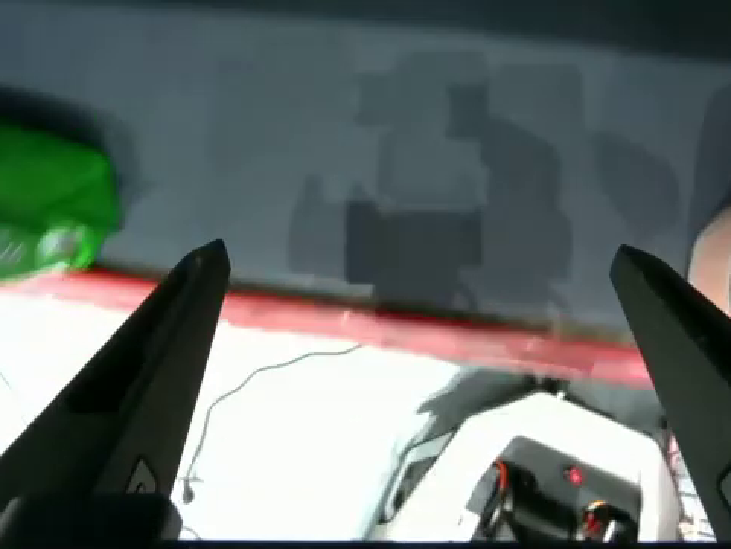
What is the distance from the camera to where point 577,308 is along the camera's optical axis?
228 mm

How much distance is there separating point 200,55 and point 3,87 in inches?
3.97

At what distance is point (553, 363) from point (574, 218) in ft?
0.222

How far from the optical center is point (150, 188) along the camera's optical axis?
0.804ft

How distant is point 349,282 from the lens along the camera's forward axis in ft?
0.773

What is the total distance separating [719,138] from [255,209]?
219 millimetres

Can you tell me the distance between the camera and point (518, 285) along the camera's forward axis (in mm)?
230

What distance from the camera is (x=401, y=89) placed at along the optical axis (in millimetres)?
236

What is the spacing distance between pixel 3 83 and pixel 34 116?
22mm

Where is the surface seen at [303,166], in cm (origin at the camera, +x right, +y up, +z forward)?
(-2.9, 5.0, 23.8)

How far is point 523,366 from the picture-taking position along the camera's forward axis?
0.754 feet

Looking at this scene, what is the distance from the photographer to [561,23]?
230mm

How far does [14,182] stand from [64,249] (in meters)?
0.036

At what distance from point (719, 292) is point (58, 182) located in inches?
11.11

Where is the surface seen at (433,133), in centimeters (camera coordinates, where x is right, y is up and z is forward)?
(3.2, 6.6, 23.4)

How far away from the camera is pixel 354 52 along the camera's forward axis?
23.8 cm

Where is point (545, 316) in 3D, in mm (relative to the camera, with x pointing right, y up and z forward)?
(84, -19, 229)

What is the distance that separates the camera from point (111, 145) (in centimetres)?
24.9
